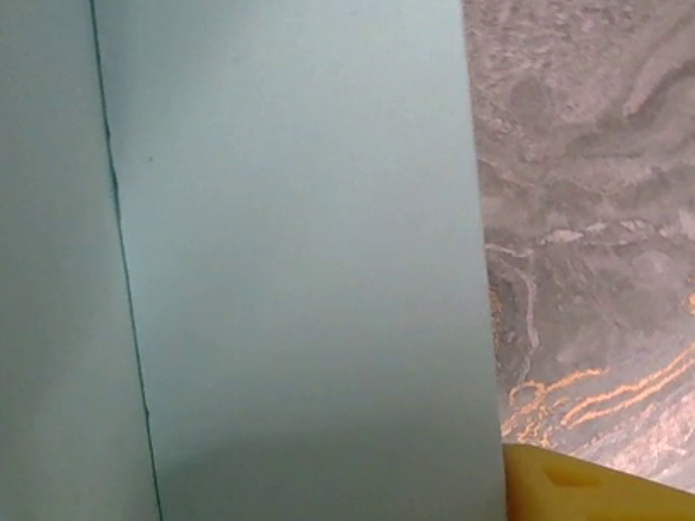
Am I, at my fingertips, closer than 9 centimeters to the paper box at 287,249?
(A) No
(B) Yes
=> (B)
